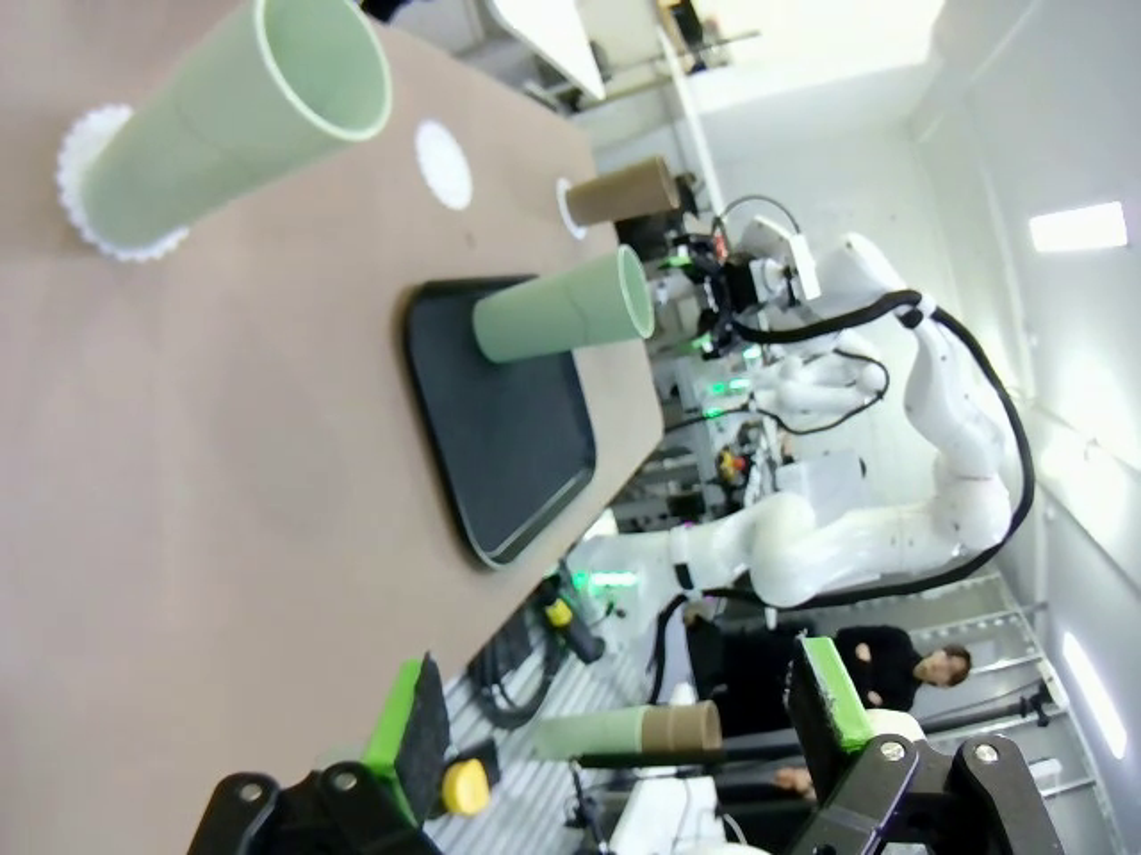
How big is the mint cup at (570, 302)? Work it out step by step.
Actual span ≈ 17.4 cm
Endpoints: (472, 320), (648, 289)
Span in the image = sqrt((648 - 472)^2 + (320 - 289)^2) = 179 px
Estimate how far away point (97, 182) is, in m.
0.246
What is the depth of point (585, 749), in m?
0.809
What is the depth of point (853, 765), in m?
0.086
